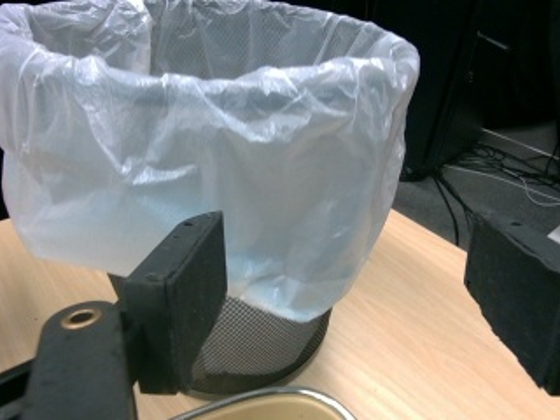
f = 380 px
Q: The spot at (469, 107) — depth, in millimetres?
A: 1765 millimetres
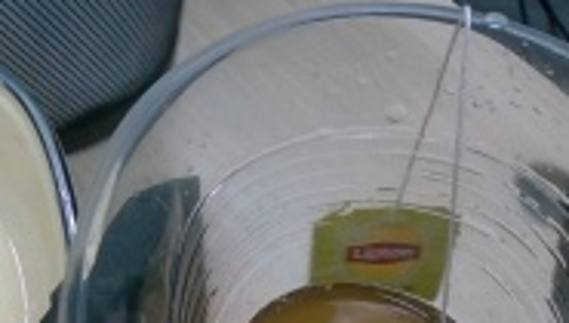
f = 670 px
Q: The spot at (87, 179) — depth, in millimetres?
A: 327 millimetres
